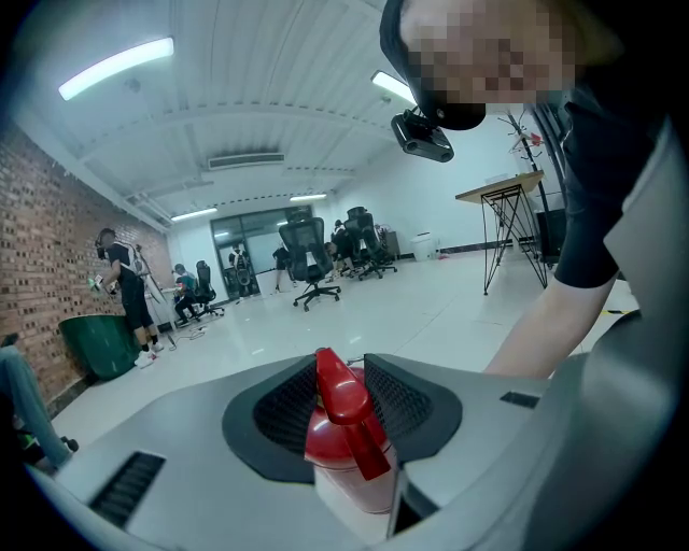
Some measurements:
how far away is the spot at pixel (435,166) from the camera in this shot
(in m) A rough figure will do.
2.64 metres.
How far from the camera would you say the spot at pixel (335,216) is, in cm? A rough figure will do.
559 centimetres.
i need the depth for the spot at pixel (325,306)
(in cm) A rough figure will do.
182 centimetres.
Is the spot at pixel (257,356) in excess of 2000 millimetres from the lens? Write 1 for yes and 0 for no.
0
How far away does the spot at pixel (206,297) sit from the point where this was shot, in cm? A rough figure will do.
271 centimetres.
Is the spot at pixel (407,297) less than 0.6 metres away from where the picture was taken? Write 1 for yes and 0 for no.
0
